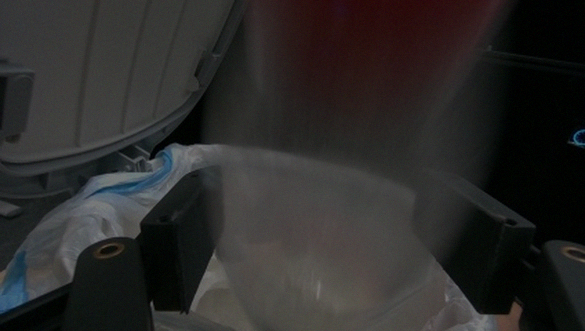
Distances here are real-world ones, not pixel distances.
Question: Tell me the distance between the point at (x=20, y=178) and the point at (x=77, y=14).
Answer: about 7.3 centimetres

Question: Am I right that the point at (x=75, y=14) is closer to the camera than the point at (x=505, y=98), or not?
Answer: yes

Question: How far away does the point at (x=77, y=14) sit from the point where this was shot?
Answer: about 11.8 centimetres

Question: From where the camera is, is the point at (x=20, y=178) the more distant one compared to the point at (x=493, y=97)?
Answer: no

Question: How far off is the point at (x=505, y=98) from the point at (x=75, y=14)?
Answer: about 140.7 centimetres

